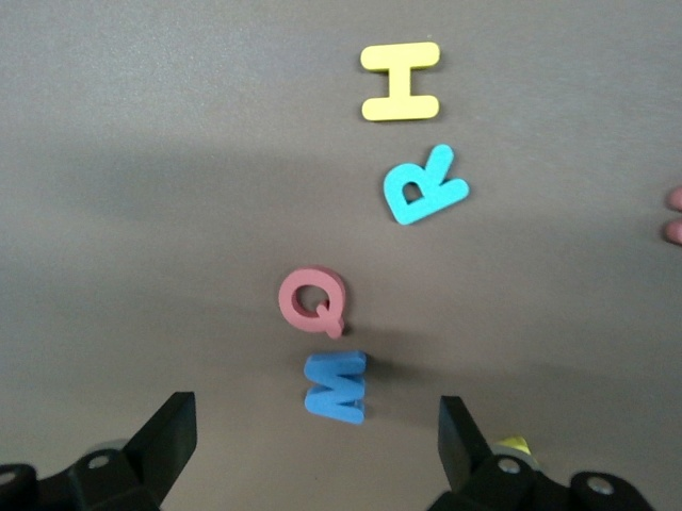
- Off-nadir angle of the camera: 16 degrees
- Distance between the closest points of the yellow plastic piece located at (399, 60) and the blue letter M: 109 mm
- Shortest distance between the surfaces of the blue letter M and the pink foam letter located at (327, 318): 10 mm
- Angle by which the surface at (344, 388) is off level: 2 degrees
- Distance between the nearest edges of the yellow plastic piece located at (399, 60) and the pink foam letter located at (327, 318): 68 mm
